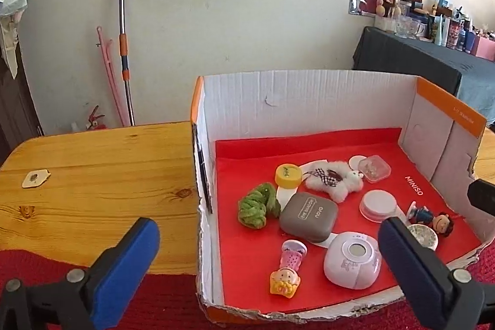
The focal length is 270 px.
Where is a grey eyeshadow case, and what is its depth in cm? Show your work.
Pixel: (308, 216)
Opposite edges: (284, 208), (333, 225)
Apparent span = sqrt((333 - 284)^2 + (225 - 208)^2) = 52 px
True span ≈ 4.8 cm
Distance from the camera = focal length * true span / apparent span = 270 * 4.8 / 52 = 24.9 cm
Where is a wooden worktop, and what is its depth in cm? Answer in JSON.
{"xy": [95, 172], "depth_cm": 30.3}
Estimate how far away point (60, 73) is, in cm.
103.4
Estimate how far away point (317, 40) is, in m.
1.219
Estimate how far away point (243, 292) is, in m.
0.180
